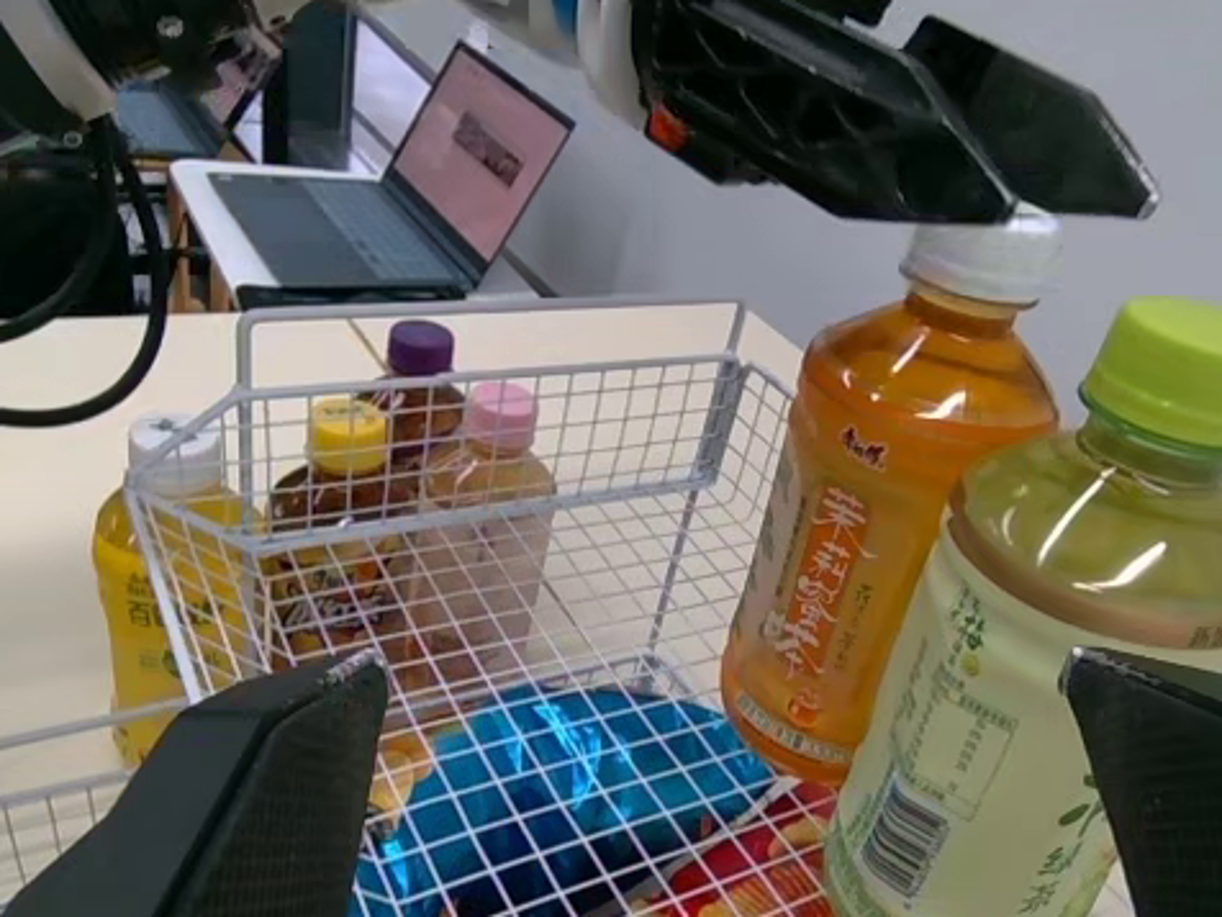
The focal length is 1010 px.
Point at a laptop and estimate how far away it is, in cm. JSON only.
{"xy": [414, 235], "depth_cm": 121.7}
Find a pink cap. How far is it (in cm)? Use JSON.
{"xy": [501, 417], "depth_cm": 40.6}
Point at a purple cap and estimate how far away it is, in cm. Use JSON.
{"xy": [422, 345], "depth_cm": 43.9}
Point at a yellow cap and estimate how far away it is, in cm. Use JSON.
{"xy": [1192, 371], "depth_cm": 15.7}
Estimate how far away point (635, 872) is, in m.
0.339
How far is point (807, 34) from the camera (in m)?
0.184
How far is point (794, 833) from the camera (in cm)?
35.0
